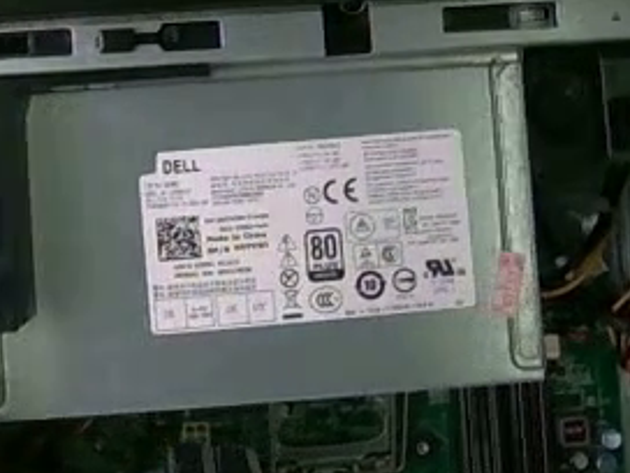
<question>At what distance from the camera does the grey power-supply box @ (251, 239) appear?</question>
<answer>21.8 centimeters</answer>
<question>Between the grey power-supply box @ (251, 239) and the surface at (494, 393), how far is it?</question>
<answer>18.8 centimeters</answer>
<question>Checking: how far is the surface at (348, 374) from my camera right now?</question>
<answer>22.5 centimeters</answer>
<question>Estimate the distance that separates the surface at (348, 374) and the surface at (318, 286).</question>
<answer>2.2 centimeters</answer>
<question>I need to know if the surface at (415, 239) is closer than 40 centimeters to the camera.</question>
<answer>yep</answer>
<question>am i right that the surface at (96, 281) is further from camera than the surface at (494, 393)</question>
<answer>nope</answer>
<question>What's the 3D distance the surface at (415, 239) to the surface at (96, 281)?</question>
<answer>7.6 centimeters</answer>
